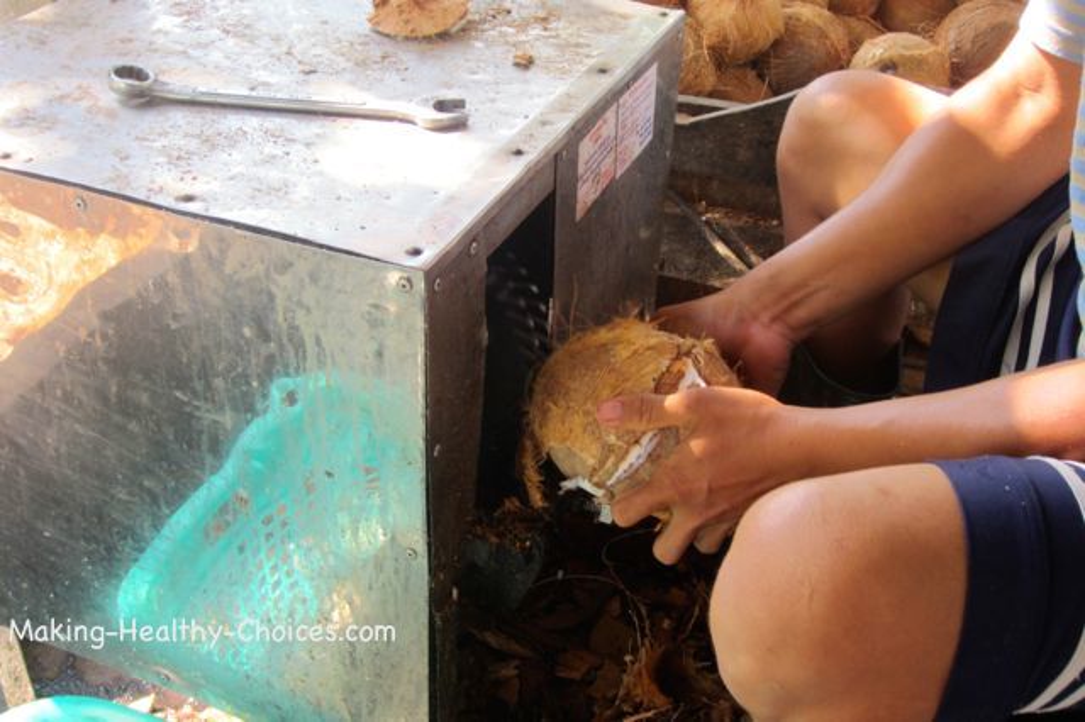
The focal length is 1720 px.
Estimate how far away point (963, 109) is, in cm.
101.9
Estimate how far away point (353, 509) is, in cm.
87.7
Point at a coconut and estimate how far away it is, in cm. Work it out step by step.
Pixel: (599, 383)
Opposite edges: (524, 478), (697, 339)
Apparent size = √((697 - 524)² + (478 - 339)²) = 222 px
Actual size ≈ 12.0 cm
Distance = focal length · actual size / apparent size = 1720 · 12.0 / 222 = 93.0 cm
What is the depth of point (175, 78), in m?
0.943
